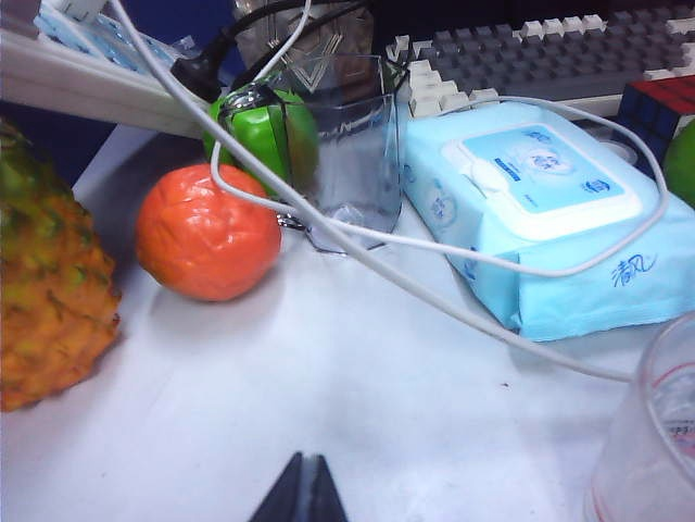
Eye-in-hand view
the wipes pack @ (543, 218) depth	10.4 inches
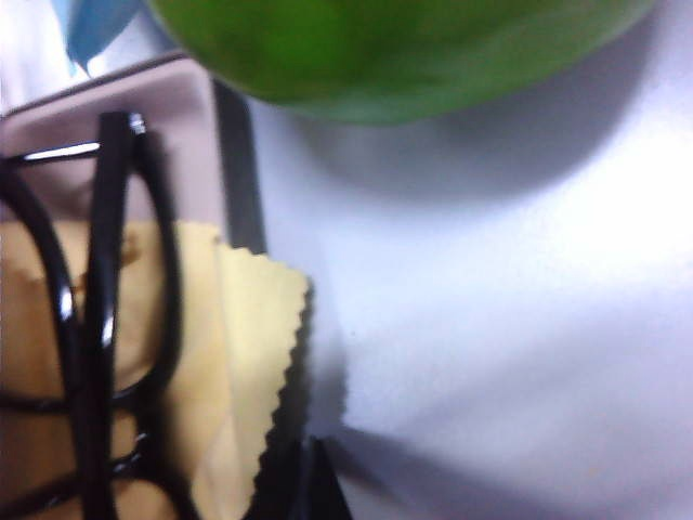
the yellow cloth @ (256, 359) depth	3.8 inches
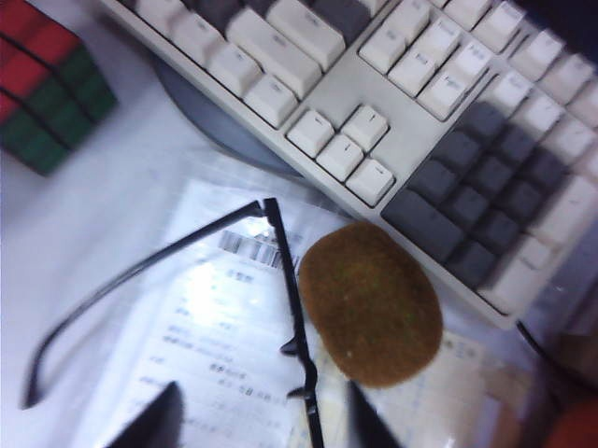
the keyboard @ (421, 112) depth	8.4 inches
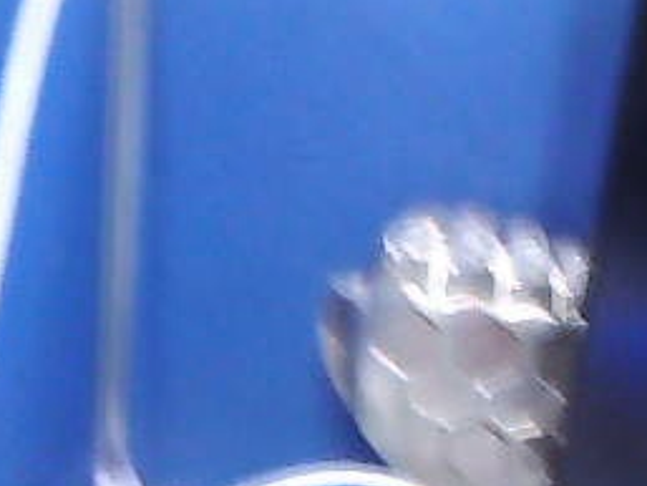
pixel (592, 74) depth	21.2 inches
